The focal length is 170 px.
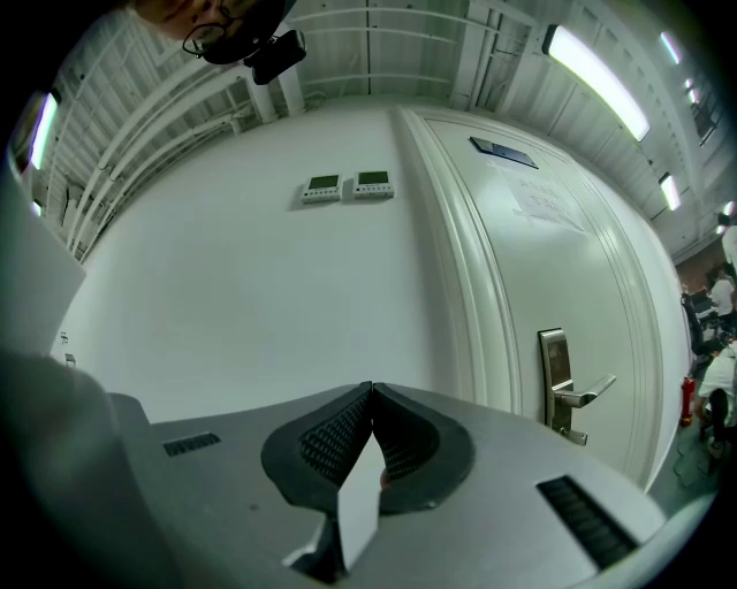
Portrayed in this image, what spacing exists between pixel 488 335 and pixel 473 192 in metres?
0.352

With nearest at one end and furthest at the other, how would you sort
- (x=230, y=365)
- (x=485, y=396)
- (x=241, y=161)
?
1. (x=485, y=396)
2. (x=230, y=365)
3. (x=241, y=161)

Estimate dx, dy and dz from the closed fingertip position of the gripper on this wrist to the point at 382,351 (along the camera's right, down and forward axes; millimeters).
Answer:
(24, 28, 133)

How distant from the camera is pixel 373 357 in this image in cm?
23.7

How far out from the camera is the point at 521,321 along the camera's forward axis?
25.1 cm

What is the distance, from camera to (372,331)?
0.249 m

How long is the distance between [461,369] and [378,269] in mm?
199

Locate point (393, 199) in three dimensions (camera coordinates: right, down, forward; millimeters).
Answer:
(48, -204, 345)

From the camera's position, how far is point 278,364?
0.233 meters

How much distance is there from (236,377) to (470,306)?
37.5 centimetres

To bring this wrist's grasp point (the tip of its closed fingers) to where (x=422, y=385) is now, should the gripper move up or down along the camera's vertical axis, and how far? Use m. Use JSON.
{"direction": "down", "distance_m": 0.075}

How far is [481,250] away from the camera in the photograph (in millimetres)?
298

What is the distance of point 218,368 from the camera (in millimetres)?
228

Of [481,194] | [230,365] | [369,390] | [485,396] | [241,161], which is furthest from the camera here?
[241,161]

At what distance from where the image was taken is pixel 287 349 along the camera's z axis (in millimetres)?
241

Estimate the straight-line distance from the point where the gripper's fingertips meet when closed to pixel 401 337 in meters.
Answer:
0.148

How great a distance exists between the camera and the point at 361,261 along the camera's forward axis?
0.291 metres

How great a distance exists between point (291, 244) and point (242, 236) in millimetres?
138

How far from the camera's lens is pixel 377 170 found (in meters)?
0.365

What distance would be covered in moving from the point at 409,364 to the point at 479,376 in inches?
3.79

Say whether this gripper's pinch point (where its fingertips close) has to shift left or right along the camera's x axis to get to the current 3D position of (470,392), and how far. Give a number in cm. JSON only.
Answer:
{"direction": "right", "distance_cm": 14.0}

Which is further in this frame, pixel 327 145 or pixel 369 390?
pixel 327 145

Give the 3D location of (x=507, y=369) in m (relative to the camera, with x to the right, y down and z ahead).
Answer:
(0.216, 0.120, 0.221)

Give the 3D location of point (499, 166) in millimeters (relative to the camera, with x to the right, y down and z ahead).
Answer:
(429, -429, 423)

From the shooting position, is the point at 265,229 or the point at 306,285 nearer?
the point at 306,285

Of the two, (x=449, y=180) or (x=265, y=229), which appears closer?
(x=265, y=229)

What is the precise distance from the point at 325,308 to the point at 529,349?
35.4cm
